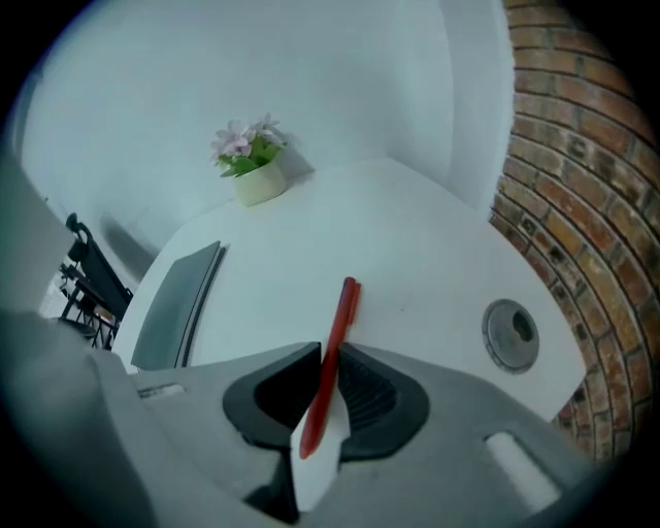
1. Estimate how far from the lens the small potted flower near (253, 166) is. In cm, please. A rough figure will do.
It's 30 centimeters away.
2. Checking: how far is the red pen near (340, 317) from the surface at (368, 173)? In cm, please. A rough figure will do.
Just about 35 centimeters.
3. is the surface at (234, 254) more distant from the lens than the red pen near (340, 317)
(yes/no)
yes
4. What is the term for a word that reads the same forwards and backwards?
Such a word is called a palindrome.
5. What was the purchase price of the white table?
The price of the table cannot be determined from the photo.
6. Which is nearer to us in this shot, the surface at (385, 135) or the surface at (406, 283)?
That's the surface at (406, 283).
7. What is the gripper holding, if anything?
A red pen
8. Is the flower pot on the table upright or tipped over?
Upright
